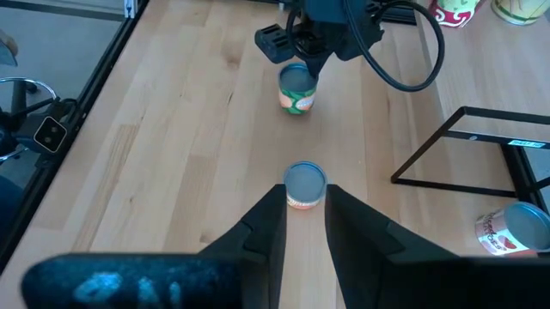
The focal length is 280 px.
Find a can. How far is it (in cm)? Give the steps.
Location: (296, 81)
Endpoints: (298, 63), (298, 113)
Size in pixels = 113 − 63 = 50 px
True size ≈ 8.3 cm
Distance from the camera = focal length × true size ÷ size in pixels = 280 × 8.3 ÷ 50 = 46.5 cm
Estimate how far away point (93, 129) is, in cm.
45.6
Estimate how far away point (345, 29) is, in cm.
32.2
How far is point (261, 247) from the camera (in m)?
0.060
